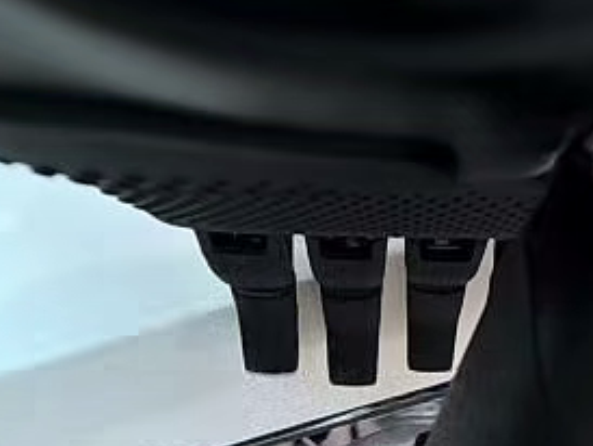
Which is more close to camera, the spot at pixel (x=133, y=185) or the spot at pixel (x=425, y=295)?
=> The spot at pixel (x=133, y=185), by the look of it.
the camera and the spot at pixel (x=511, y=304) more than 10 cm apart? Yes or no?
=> No.
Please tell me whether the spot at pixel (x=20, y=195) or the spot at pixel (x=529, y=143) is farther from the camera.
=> The spot at pixel (x=20, y=195) is more distant.
